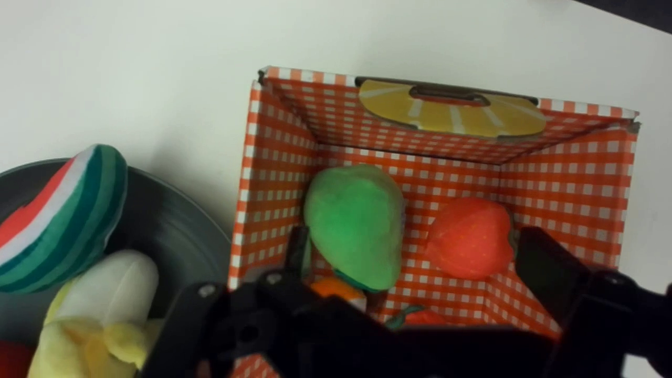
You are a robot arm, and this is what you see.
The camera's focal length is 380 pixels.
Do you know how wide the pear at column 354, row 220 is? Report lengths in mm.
Around 60 mm across.

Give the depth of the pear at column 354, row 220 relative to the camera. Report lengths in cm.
22 cm.

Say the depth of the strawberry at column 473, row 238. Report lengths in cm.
About 22 cm.

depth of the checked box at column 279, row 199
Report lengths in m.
Roughly 0.22 m from the viewpoint.

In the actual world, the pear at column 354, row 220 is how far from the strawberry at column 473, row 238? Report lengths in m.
Straight line: 0.07 m.

